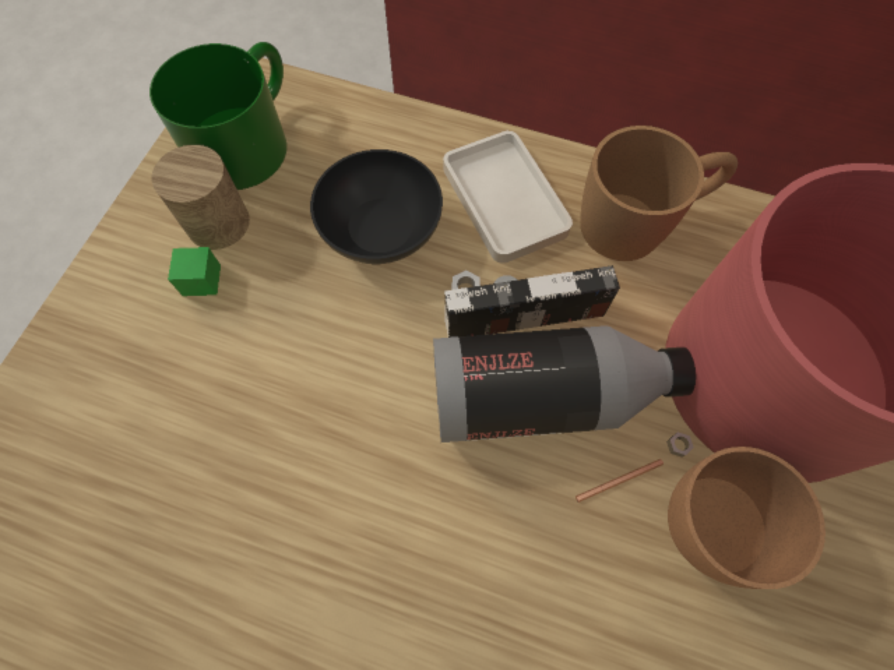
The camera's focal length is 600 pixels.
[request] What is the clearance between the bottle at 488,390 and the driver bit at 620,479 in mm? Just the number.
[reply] 31
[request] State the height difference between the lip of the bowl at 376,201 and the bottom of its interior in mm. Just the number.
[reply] 29
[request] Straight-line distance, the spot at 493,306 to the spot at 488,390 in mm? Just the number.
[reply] 62
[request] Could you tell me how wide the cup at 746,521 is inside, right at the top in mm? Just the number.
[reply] 67
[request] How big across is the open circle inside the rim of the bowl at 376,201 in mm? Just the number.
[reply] 87
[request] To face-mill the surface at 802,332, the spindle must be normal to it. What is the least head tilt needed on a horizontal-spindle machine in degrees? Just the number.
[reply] 90
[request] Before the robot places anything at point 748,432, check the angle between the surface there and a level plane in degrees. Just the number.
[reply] 90
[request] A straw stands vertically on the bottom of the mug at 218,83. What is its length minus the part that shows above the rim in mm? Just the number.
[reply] 60
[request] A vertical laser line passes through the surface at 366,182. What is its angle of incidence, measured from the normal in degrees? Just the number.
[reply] 45
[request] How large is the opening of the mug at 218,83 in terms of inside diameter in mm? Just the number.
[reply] 75
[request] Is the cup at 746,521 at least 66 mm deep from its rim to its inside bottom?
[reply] No
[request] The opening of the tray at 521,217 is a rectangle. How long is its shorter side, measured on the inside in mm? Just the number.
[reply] 57
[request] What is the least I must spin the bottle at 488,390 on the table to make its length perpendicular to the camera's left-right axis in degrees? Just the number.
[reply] 85
